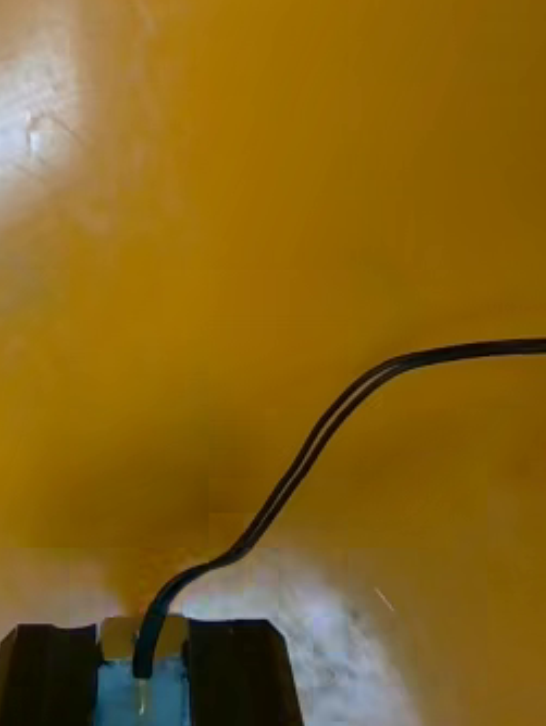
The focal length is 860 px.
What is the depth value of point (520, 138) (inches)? Roughly 4.1 inches.
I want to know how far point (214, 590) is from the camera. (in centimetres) I'd say 12.3 centimetres.
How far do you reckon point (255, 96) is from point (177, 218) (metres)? That's roughly 0.018 metres.
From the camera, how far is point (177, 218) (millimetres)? Maybe 104 millimetres.
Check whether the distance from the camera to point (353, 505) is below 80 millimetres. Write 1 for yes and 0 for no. 0
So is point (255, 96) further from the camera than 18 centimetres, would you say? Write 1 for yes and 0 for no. 0
